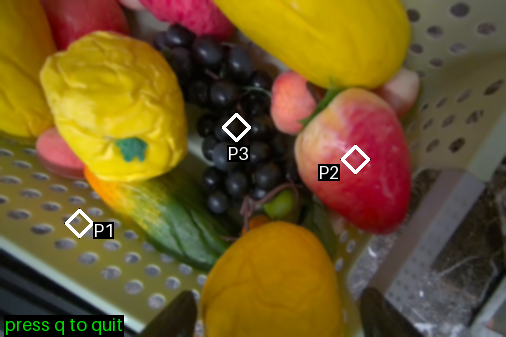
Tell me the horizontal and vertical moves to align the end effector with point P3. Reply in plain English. Needs 2.6 cm to the left and 5.7 cm up to point at point P3.
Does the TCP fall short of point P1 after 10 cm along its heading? No.
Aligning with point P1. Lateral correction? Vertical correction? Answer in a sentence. The offset is 12.6 cm to the left and 0.6 cm up.
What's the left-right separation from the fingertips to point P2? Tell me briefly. Maybe 3.7 cm to the right.
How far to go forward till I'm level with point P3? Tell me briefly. Point P3: 7.4 cm.
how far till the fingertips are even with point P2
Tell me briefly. Still 2.9 cm.
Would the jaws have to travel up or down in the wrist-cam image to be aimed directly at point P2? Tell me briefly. In the picture, up.
